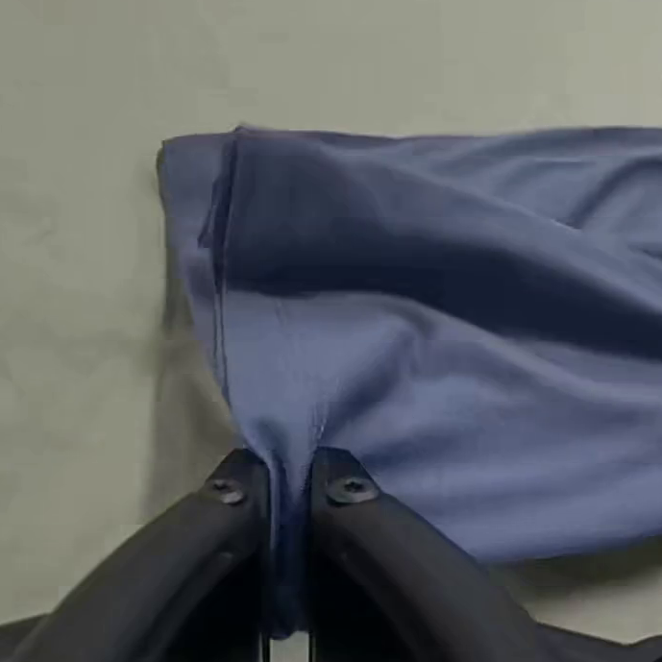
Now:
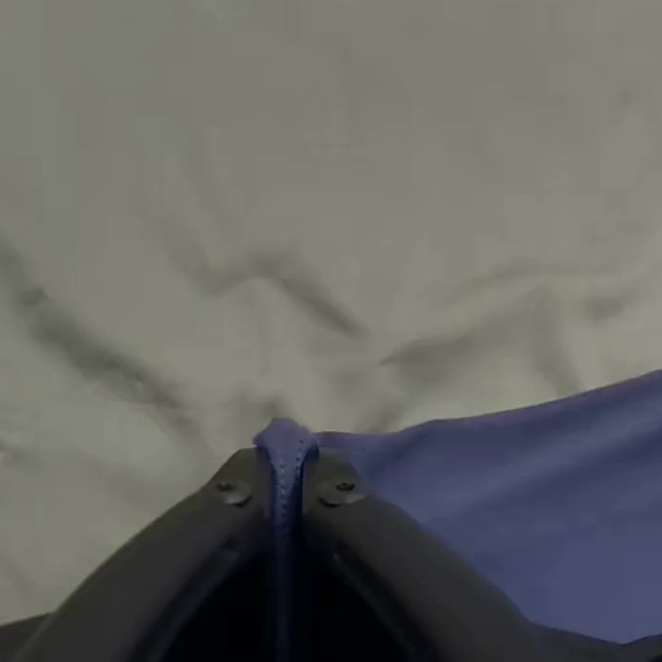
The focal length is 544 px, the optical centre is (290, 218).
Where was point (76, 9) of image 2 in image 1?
[71, 70]
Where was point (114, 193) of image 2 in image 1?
[106, 184]
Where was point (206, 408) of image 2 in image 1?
[170, 308]
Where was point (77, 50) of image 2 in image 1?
[74, 97]
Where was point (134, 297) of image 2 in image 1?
[120, 244]
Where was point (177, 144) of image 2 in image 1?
[150, 156]
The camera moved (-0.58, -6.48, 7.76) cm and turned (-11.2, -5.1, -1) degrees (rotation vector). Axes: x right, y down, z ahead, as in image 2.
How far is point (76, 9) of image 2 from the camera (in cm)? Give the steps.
Match in image 1: (71, 70)
Lens distortion: too large to triangulate
Depth by eye ≈ 27.6 cm
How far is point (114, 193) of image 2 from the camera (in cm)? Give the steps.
Match in image 1: (106, 184)
Lens distortion: too large to triangulate
Depth by eye ≈ 20.1 cm
